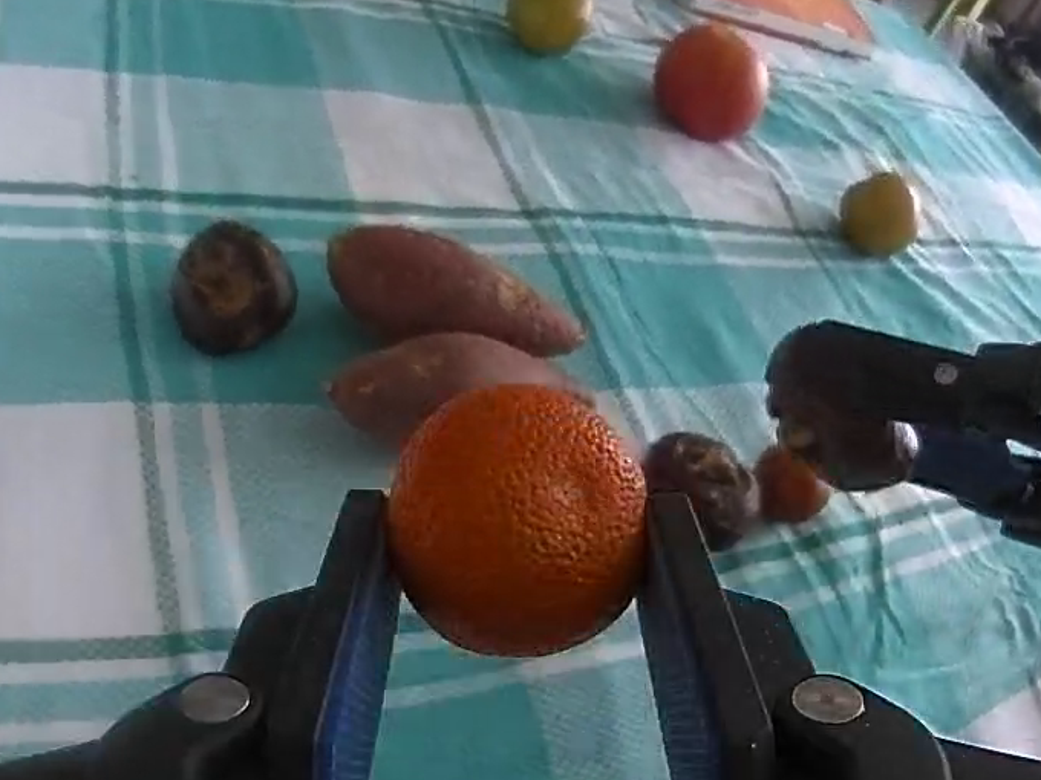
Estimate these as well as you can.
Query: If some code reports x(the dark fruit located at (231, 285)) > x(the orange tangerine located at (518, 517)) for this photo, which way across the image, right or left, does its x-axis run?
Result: left
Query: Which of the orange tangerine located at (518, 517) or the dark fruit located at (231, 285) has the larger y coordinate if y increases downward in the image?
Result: the orange tangerine
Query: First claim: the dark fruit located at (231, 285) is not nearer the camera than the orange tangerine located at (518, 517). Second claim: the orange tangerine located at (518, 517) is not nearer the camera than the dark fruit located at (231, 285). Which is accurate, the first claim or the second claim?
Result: the first claim
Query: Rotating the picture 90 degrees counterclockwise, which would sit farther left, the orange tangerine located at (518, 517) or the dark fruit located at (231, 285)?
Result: the dark fruit
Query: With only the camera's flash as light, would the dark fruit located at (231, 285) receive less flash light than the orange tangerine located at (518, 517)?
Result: yes
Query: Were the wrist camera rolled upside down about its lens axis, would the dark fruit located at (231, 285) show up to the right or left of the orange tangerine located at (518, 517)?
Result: right
